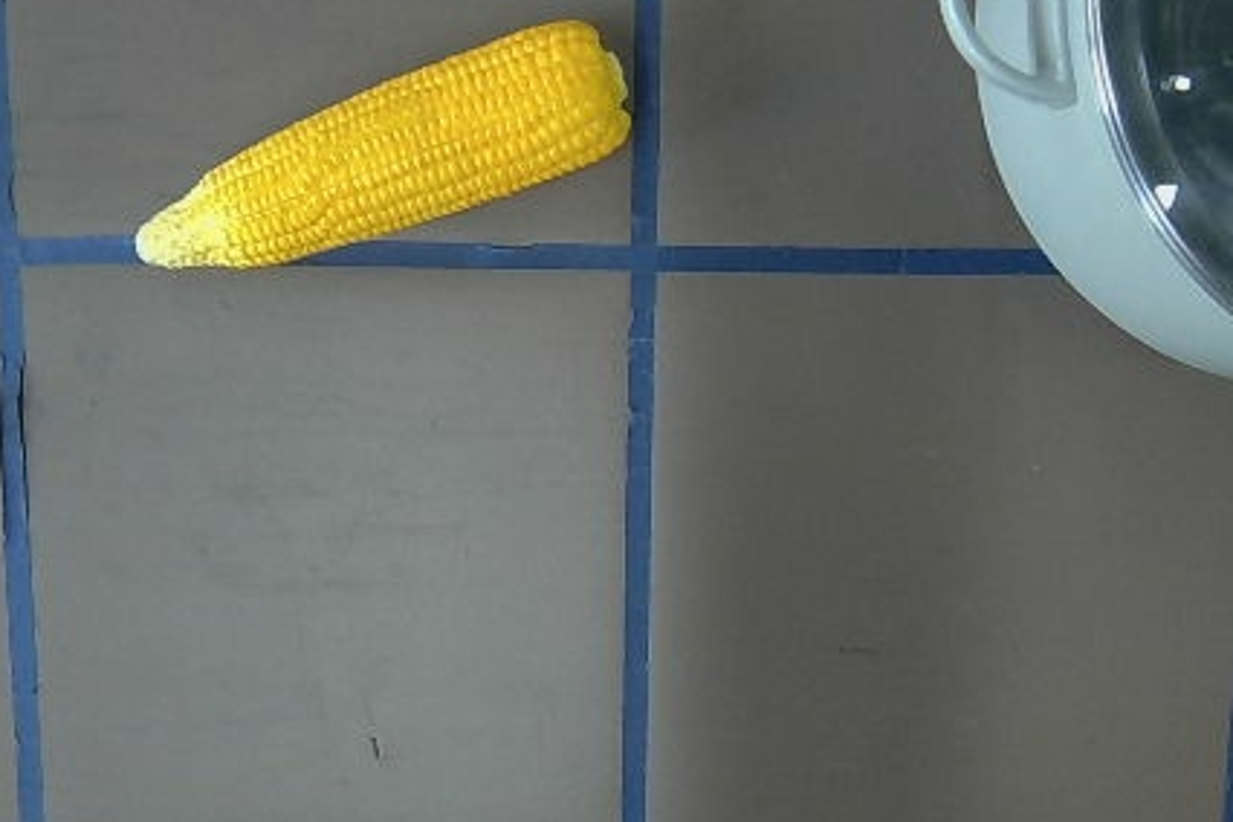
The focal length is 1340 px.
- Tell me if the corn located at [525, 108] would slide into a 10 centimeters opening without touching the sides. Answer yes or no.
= Yes.
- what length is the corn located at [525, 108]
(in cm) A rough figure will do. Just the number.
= 19
